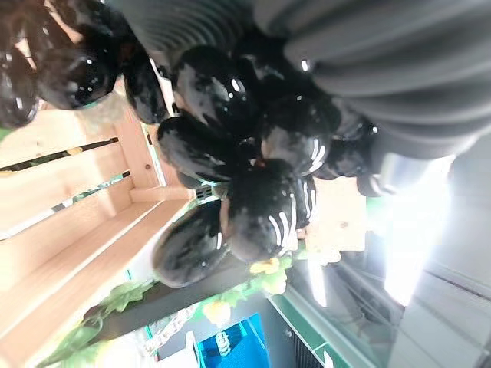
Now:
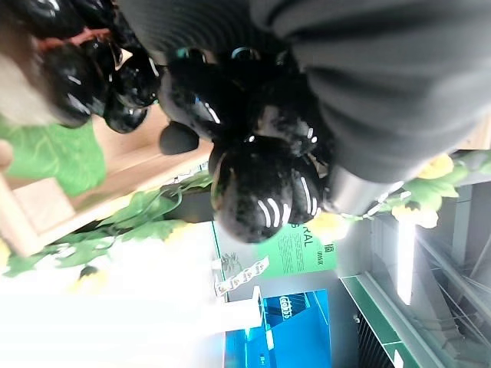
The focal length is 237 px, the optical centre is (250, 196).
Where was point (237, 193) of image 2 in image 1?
moved
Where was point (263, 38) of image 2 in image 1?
on the gripper
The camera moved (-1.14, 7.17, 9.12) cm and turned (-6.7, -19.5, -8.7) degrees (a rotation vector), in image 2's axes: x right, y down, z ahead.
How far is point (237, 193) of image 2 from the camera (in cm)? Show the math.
Match in image 1: it moved, so can't triangulate
Estimated depth ≈ 7.4 cm
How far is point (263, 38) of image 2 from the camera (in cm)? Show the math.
Match in image 1: it moves with the camera, so can't triangulate
Estimated depth ≈ 6.9 cm
